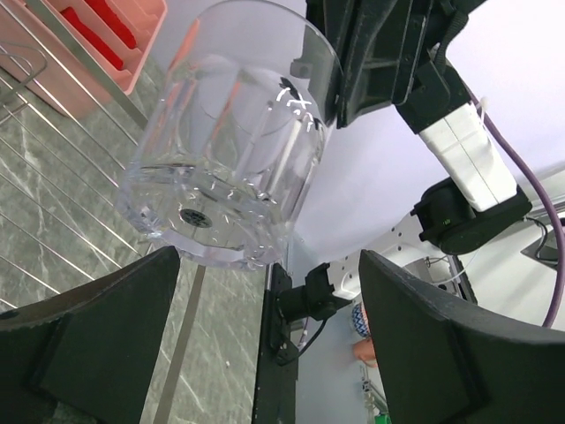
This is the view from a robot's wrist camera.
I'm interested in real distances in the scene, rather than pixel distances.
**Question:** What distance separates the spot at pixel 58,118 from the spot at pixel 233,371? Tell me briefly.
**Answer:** Looks like 41.1 centimetres.

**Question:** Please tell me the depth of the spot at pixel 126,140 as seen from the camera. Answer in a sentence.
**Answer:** The camera is 49.4 centimetres from the spot at pixel 126,140.

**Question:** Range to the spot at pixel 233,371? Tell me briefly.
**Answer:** 51.4 centimetres or so.

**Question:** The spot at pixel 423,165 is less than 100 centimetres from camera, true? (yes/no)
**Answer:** Yes

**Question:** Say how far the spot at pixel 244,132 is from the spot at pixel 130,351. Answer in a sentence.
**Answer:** That's roughly 7.6 centimetres.

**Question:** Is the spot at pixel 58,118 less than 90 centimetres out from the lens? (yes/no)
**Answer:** Yes

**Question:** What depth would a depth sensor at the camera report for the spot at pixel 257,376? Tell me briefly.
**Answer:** Roughly 56.1 centimetres from the viewpoint.

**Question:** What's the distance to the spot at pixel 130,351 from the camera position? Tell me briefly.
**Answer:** Maybe 10.3 centimetres.

